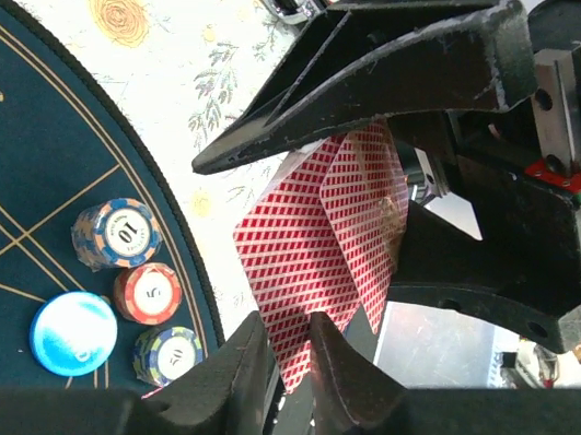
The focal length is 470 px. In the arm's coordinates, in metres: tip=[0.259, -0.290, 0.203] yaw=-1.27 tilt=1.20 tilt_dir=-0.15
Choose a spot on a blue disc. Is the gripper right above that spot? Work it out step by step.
Blue disc: at (73, 328)
Going straight down, the gripper lands at: (289, 315)
Offset right in the picture ≈ 0.008 m, after correcting for the viewing angle (in raw pixels, the point is left of the landing spot)
Offset up in the picture ≈ -0.008 m
Picture right, in the arm's axes = (cos(yaw), sin(yaw)) = (cos(-1.27), sin(-1.27)) = (0.296, -0.955)
Picture up, in the arm's axes = (-sin(yaw), cos(yaw)) = (0.955, 0.296)
Move = offset right * picture right + offset up * picture up = 0.008 * (0.296, -0.955) + (-0.008) * (0.955, 0.296) = (-0.005, -0.010) m
Goal = tip + move = (0.259, -0.290) + (-0.005, -0.010) = (0.254, -0.300) m
Length of the move = sqrt((-0.005)^2 + (-0.010)^2) = 0.011 m
Lined up (within 0.02 m)? 0.011 < 0.02, so yes
